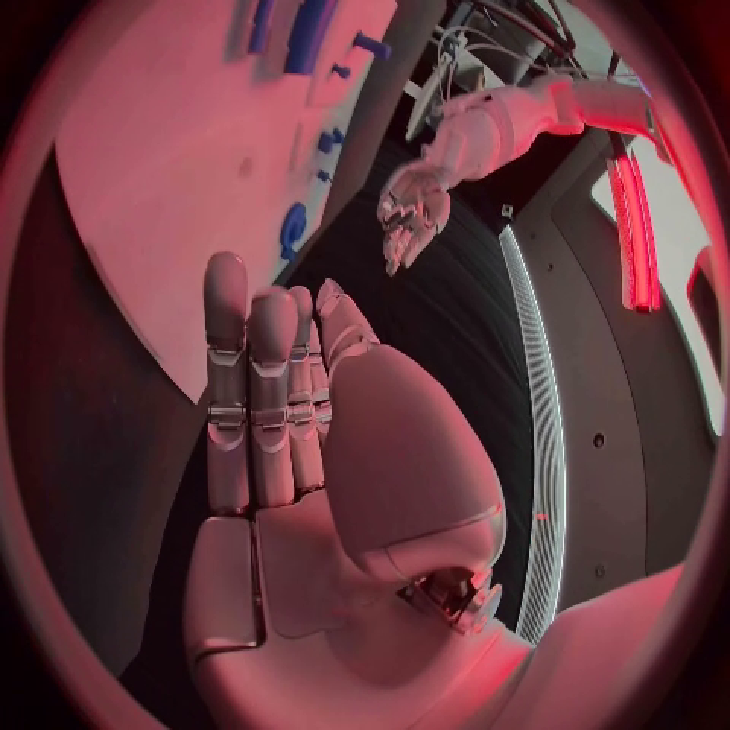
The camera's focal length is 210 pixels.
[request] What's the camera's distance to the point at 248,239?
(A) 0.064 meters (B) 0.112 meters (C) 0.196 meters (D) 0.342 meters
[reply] C
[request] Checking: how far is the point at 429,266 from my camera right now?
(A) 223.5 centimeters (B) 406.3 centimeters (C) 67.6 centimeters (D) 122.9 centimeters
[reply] D
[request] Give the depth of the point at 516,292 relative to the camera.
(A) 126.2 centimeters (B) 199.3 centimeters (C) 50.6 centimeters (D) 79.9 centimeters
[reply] B
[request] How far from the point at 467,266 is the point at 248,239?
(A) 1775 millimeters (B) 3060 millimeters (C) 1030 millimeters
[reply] A
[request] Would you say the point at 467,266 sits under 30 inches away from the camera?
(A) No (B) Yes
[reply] A
